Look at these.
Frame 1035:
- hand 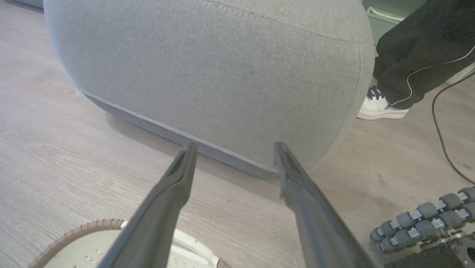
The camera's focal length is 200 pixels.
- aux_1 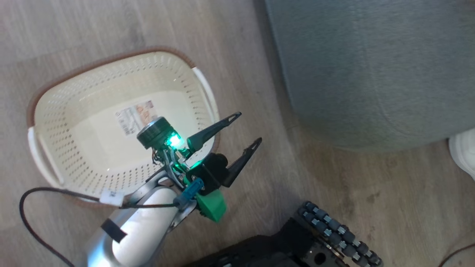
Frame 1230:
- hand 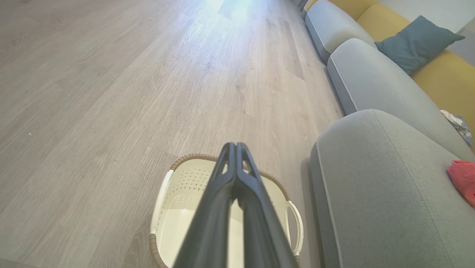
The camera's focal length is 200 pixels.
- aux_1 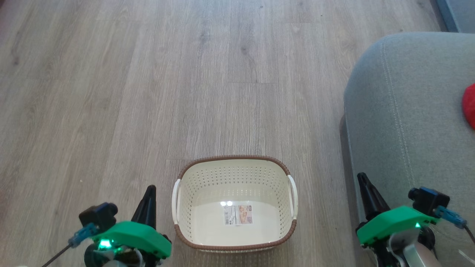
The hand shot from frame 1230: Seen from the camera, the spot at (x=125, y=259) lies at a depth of 39.8 cm.
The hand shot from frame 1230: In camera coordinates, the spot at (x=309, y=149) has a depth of 91.0 cm.
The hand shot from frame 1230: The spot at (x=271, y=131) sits 85.6 cm from the camera.
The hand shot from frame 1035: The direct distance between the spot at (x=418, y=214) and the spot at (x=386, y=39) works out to 65.1 cm.
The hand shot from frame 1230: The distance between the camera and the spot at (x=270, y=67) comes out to 124.0 cm.
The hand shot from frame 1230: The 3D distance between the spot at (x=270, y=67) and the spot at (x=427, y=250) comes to 111.2 cm.
